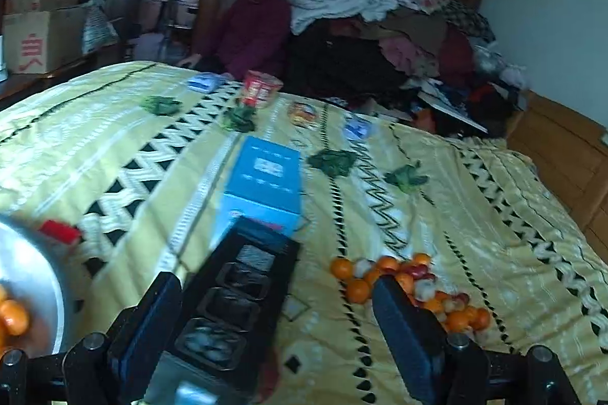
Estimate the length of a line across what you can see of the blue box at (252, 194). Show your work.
Actual span ≈ 8.7 cm
Edges: (223, 190), (302, 202)
Span in pixels = √((302 − 223)² + (202 − 190)²) = 80 px
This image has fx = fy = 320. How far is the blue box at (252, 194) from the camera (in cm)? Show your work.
Distance = focal length × actual span ÷ span in pixels = 320 × 8.7 ÷ 80 = 34.8 cm
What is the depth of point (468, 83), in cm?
141.7
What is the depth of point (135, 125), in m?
0.678
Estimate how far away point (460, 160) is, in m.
1.137
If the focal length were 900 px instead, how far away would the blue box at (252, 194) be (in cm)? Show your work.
Distance = focal length × actual span ÷ span in pixels = 900 × 8.7 ÷ 80 = 97.9 cm
